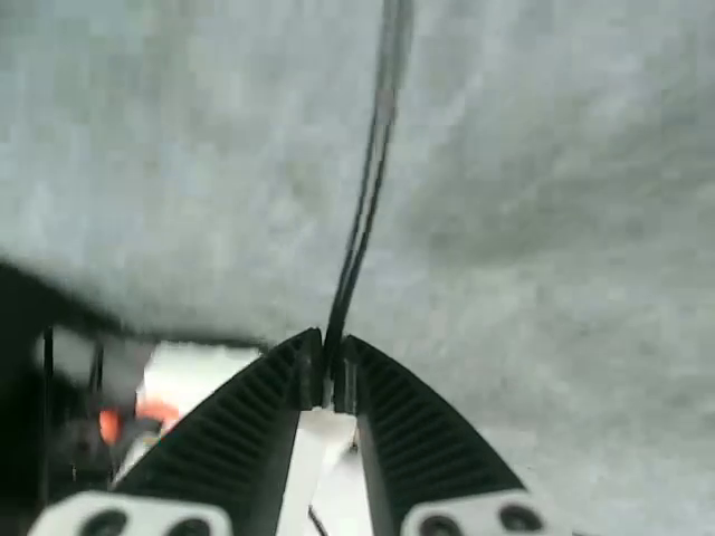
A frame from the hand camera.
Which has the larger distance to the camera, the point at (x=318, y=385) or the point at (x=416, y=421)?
The point at (x=318, y=385)
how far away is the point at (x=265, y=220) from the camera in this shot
About 15 cm
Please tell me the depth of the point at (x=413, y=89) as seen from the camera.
About 11 cm
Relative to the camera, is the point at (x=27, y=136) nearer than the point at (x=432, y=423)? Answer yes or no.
No
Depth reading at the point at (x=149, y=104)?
About 13 cm
